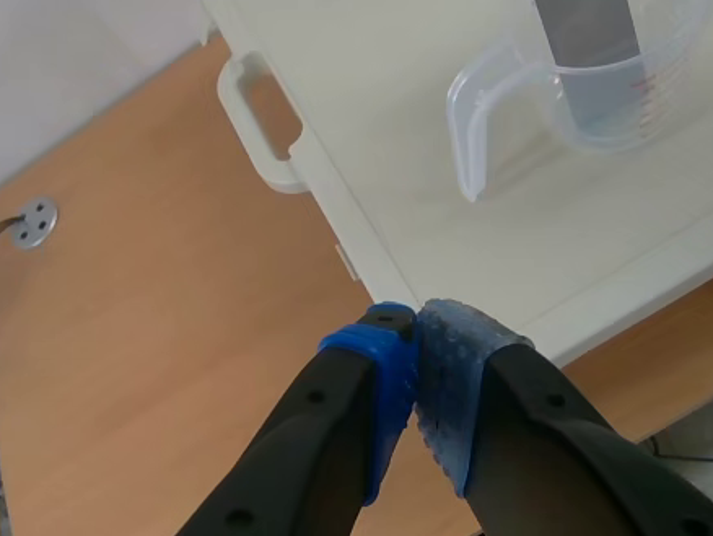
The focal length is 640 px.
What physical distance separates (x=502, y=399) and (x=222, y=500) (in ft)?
0.147

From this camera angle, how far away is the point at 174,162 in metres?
0.783

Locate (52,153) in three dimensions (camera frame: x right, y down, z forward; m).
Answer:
(-0.409, -0.153, 0.871)

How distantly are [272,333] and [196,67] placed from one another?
401mm

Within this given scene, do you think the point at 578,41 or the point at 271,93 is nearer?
the point at 578,41

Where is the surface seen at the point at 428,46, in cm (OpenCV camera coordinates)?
(4.9, -14.8, 44.0)

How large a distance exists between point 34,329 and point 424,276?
0.572 m

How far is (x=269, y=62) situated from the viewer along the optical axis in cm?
47.9

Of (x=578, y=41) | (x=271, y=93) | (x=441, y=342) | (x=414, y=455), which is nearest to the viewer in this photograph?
(x=441, y=342)

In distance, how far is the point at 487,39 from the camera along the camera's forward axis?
426mm

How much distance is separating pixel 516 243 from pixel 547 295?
0.118ft

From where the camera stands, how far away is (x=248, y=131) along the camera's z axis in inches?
18.72

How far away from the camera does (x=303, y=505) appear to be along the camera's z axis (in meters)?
0.069

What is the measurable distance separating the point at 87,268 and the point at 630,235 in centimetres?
63.0

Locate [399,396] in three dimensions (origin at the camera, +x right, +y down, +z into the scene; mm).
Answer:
(8, 23, 114)

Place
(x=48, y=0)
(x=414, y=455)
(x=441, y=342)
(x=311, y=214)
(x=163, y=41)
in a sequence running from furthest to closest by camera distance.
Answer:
(x=163, y=41), (x=48, y=0), (x=311, y=214), (x=414, y=455), (x=441, y=342)

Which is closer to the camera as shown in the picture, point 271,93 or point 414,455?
point 271,93

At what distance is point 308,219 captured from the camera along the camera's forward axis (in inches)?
26.72

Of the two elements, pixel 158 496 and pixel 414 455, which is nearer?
pixel 414 455

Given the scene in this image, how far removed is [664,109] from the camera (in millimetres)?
345

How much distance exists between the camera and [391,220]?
389 millimetres

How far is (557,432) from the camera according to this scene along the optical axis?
3.12 inches

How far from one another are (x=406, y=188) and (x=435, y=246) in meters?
0.046
